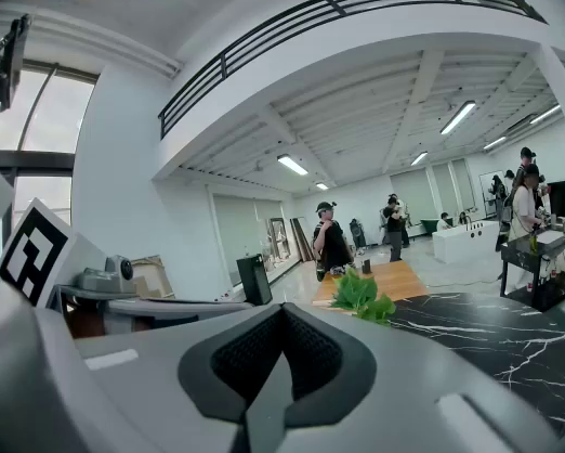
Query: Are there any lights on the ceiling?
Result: Yes, there are several long lights on the ceiling.
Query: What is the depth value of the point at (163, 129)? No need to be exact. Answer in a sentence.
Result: The camera is 2.2 meters from the point at (163, 129).
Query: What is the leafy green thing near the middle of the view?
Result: A plant
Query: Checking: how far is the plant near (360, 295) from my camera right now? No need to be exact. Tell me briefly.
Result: 0.4 meters.
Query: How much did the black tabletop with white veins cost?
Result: Can't tell from the photo
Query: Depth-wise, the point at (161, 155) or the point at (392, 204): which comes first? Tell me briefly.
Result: Going with the point at (161, 155).
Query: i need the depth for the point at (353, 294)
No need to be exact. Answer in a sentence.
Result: It's roughly 0.4 meters from the lens.
